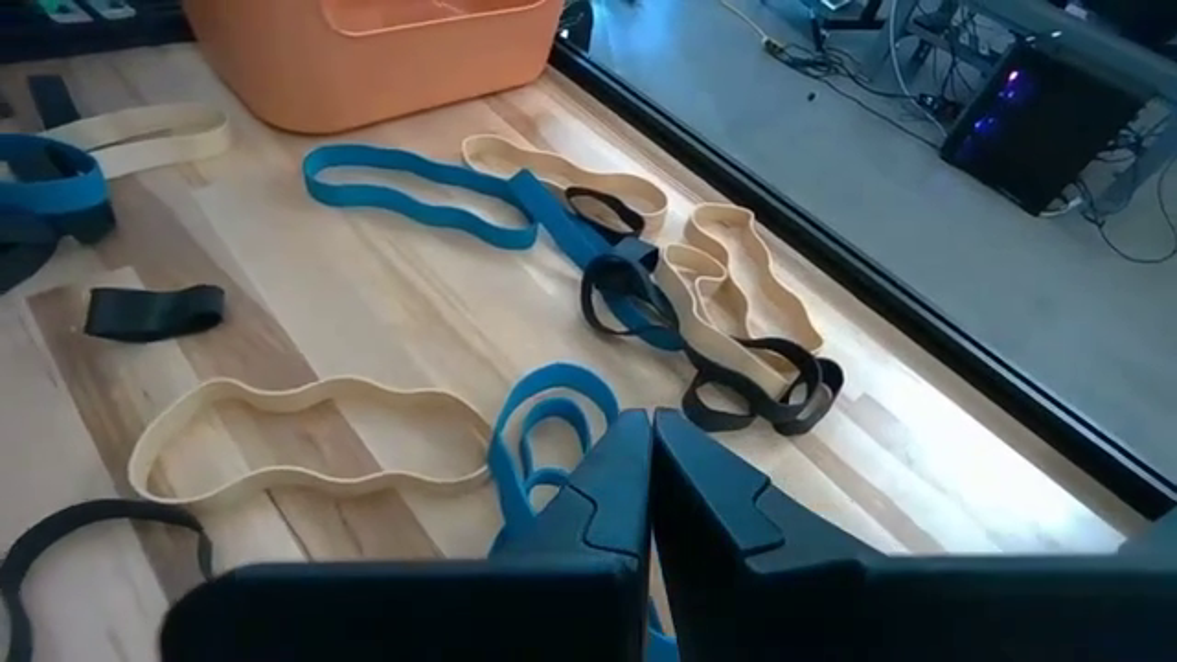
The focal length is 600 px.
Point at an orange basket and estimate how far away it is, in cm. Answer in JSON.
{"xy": [333, 65], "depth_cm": 36.9}
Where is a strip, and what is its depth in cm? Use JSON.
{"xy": [133, 315], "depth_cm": 27.5}
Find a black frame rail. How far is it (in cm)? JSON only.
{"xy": [1089, 447], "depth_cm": 35.2}
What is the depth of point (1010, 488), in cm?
33.3
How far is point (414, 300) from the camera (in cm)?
33.4
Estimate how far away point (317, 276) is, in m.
0.331
